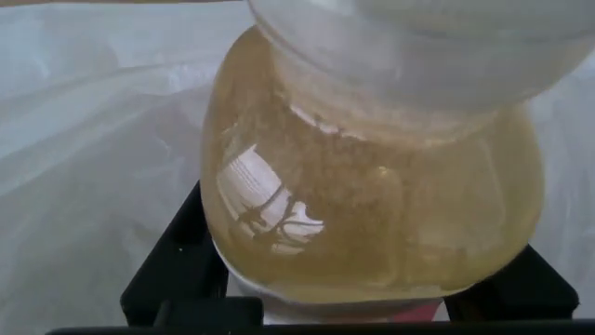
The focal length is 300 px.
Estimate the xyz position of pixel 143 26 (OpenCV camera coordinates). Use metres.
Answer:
(-0.112, -0.104, 0.223)

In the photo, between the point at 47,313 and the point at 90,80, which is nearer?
the point at 47,313

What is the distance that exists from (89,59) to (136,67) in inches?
1.38

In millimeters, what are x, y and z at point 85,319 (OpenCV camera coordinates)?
(-91, 67, 130)

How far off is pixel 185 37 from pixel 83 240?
0.491 ft

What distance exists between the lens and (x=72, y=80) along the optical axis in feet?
0.63

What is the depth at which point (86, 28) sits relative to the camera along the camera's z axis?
0.717 ft

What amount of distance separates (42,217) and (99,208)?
0.086 feet

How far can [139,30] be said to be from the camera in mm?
221

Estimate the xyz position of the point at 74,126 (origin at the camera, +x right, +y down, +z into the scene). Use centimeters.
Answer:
(-12.7, -2.3, 17.3)

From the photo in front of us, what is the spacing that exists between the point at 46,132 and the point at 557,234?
29.6 cm

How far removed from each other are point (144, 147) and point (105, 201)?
3.5cm

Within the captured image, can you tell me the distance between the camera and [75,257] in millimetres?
139

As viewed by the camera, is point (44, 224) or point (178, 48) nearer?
point (44, 224)

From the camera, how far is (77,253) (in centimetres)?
14.0

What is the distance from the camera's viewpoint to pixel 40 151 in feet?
0.53

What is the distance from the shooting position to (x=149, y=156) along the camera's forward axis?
167 millimetres

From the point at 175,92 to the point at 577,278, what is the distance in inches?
9.88

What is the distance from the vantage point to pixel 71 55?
0.665 ft

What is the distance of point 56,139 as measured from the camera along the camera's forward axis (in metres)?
0.17

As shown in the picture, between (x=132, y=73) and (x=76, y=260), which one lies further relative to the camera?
(x=132, y=73)
